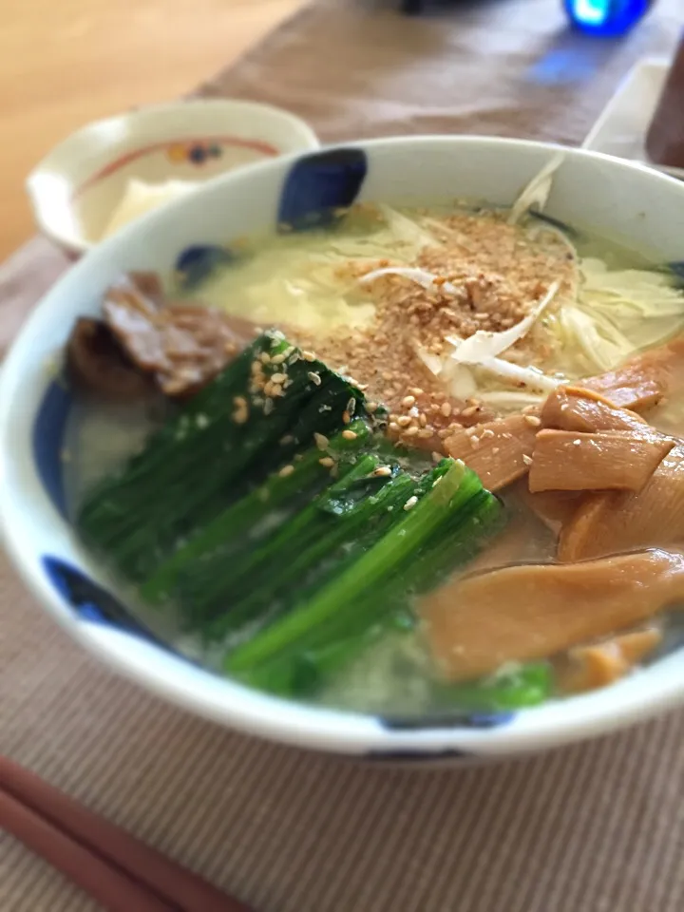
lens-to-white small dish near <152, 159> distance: 485 mm
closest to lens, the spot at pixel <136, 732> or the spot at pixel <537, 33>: the spot at pixel <136, 732>
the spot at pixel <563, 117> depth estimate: 494 mm
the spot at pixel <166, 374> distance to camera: 350 mm
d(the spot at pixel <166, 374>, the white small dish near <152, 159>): 165 mm
